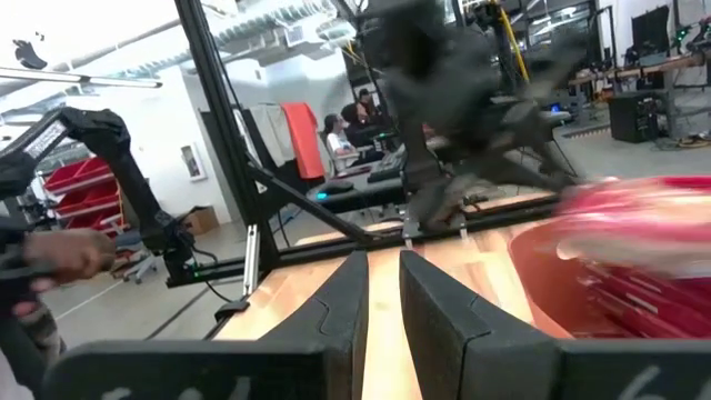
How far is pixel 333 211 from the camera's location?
3.483 ft

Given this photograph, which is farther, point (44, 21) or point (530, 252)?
point (44, 21)

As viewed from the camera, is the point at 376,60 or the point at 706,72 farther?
the point at 706,72

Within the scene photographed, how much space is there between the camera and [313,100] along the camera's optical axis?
493.7cm

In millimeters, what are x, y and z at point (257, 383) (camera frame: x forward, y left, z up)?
(36, 10, -18)

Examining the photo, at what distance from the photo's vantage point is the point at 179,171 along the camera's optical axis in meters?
4.74

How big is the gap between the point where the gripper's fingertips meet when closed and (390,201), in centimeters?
93.4

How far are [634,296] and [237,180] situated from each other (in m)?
0.66

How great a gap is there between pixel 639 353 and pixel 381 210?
1013mm

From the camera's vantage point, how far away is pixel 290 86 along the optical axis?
4854 millimetres

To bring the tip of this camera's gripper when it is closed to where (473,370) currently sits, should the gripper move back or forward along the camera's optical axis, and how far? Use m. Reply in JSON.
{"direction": "back", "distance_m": 0.052}

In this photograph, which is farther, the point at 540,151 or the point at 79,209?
the point at 79,209

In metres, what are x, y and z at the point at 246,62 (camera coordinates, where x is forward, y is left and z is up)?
(4.729, 1.399, 1.832)

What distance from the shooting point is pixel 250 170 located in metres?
0.74

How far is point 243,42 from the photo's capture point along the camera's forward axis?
15.323ft

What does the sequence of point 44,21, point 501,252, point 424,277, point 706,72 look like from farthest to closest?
point 44,21 → point 706,72 → point 501,252 → point 424,277

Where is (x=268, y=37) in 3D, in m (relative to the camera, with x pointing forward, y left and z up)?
(4.709, 1.102, 2.160)

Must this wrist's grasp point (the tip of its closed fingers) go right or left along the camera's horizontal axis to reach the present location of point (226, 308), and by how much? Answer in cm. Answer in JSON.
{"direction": "left", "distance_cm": 23.7}

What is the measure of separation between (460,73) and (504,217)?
50.4 centimetres

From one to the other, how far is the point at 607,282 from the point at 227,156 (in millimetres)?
656

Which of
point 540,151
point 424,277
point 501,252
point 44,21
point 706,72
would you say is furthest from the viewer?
point 44,21

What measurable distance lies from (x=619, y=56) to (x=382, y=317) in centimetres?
508.2

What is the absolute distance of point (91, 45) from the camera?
404.2 cm

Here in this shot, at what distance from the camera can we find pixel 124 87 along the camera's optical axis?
4.49 m

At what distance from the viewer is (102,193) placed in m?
3.82

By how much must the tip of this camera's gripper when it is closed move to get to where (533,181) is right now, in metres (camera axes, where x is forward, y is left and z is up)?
(0.151, -0.121, 0.033)

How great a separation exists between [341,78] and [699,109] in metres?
3.81
